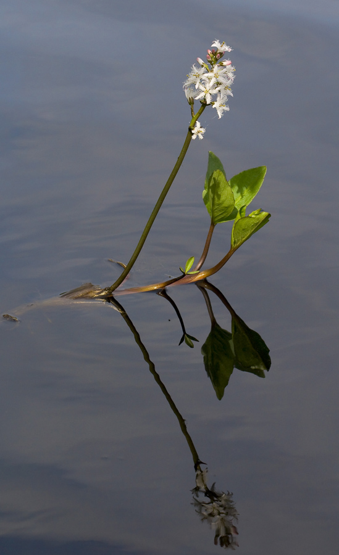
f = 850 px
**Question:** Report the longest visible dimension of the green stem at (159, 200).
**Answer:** It's 18.5 centimeters long.

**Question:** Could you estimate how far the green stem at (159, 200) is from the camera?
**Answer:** I'd estimate 74.1 centimeters.

